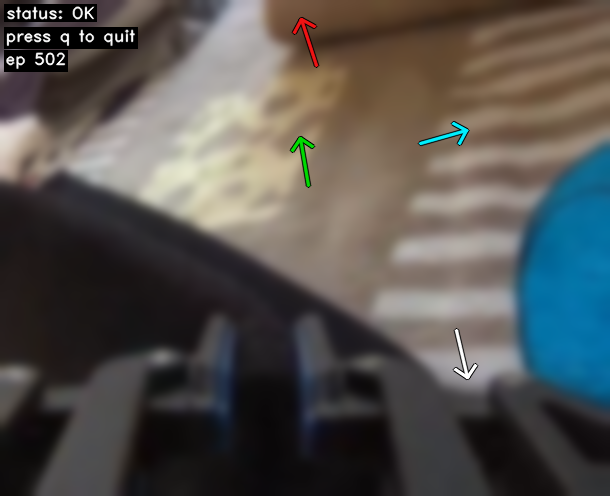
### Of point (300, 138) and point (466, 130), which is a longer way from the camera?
Point (300, 138), by depth.

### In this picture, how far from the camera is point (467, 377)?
0.197 meters, roughly.

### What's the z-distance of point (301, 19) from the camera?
The depth is 0.408 meters.

